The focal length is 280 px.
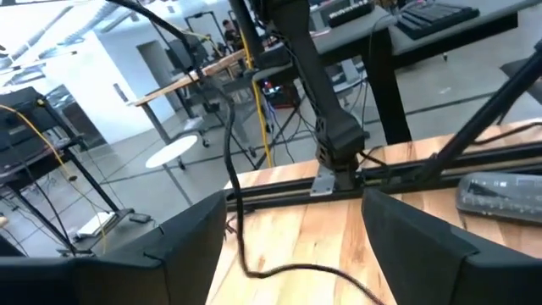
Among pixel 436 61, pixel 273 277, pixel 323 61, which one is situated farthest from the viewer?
pixel 436 61

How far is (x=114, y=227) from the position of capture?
2.59 meters

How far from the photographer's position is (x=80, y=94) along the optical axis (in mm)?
4674

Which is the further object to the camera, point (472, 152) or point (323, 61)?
point (323, 61)

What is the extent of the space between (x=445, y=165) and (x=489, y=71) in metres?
2.39

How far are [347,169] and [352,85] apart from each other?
1684mm

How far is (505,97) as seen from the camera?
379 mm

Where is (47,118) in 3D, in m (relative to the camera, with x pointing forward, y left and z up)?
(2.146, 1.790, 0.291)

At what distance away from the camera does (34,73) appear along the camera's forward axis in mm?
4337

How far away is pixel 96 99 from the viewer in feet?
15.68

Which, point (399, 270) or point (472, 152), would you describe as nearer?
point (399, 270)

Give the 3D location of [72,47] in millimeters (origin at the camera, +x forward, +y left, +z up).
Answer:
(4484, 3320, 1786)

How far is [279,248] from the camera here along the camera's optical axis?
52.1 cm

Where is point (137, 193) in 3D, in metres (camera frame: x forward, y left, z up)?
(3.328, 1.652, -0.470)

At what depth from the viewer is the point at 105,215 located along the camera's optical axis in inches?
102.68

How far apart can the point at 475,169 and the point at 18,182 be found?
282.1 centimetres

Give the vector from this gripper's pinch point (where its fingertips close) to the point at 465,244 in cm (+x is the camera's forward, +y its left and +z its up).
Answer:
(-4.6, -3.5, -0.2)

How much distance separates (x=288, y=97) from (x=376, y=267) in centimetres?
331.8

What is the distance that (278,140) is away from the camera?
286.9 centimetres

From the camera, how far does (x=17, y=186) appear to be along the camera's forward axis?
82.00 inches

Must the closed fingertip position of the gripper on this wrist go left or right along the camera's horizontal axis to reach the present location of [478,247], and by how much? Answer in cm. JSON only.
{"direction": "right", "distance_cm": 3.7}

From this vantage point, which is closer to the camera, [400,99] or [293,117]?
[400,99]

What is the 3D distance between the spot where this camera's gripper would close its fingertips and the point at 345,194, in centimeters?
47.0

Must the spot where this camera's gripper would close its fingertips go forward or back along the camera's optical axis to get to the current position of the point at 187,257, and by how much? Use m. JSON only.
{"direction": "back", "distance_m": 0.045}

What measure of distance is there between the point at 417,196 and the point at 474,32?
0.50m

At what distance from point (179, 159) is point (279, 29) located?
132.78 inches

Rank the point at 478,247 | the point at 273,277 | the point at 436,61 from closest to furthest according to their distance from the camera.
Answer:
the point at 478,247
the point at 273,277
the point at 436,61
